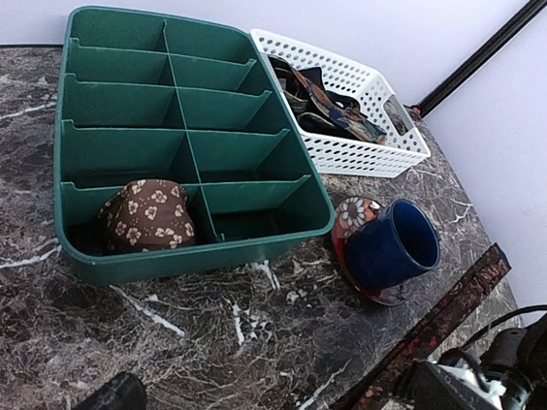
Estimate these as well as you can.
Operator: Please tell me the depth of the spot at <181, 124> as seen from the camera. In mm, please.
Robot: 301 mm
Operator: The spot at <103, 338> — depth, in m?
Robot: 0.229 m
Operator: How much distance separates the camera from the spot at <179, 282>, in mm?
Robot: 289 mm
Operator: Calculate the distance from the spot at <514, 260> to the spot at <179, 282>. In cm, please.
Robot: 80.4 cm
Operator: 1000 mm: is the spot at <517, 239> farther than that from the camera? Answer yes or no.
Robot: no
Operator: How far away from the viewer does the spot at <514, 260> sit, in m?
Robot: 0.684 m
